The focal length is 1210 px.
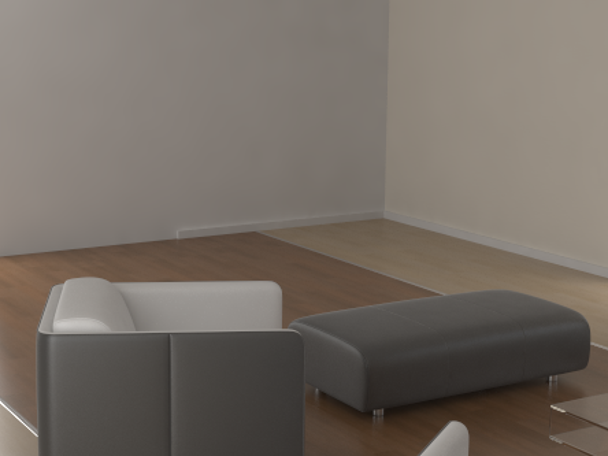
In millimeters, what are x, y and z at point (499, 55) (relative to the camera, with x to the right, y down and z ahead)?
(1385, -1229, 8688)

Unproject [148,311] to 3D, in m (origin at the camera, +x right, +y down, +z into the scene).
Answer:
(-0.61, 0.33, 4.78)

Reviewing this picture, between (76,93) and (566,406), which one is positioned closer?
(566,406)

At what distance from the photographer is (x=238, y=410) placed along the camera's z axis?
164 inches

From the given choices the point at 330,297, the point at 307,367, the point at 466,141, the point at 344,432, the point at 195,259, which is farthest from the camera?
the point at 466,141

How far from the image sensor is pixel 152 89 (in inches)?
344

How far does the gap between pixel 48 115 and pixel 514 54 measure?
328cm

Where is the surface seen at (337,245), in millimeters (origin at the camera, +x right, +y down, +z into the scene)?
(241, 128, 8871)

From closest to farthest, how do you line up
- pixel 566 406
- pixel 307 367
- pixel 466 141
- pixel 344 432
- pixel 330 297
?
pixel 566 406, pixel 344 432, pixel 307 367, pixel 330 297, pixel 466 141

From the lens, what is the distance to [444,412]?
5.34 m

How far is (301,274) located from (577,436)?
366 cm

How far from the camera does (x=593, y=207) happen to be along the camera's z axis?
8.05m

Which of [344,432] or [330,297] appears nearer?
[344,432]

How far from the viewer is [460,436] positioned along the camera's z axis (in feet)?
10.6

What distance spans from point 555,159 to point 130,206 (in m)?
3.02

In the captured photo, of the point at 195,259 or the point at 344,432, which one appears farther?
the point at 195,259

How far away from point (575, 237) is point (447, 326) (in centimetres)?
305

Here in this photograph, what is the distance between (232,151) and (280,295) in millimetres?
4438

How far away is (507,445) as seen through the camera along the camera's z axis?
4963 mm

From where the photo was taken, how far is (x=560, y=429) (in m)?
4.51

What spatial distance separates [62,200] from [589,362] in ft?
13.2

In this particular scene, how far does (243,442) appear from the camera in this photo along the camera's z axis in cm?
418

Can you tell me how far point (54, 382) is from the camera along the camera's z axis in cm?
406
